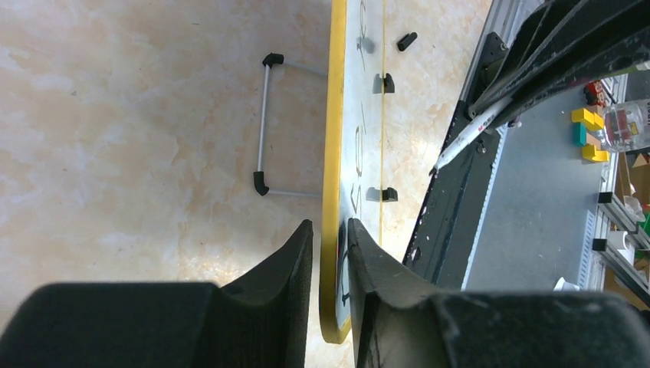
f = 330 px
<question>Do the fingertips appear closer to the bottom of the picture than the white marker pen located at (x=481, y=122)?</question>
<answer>yep</answer>
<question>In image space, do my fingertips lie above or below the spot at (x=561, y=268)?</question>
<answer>above</answer>
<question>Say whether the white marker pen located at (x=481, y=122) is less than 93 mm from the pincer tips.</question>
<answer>nope</answer>
